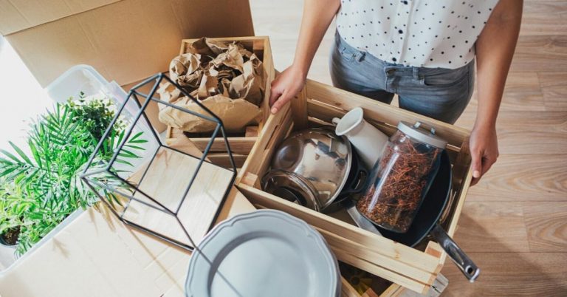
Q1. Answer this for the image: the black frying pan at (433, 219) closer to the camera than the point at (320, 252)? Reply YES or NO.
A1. NO

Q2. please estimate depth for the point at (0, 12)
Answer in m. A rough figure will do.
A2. 0.84 m

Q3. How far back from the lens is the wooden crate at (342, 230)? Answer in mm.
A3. 772 mm

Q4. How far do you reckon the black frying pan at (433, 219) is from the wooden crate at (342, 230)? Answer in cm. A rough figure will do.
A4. 19 cm

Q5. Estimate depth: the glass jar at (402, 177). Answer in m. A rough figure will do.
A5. 0.80 m

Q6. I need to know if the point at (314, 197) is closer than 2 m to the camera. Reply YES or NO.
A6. YES

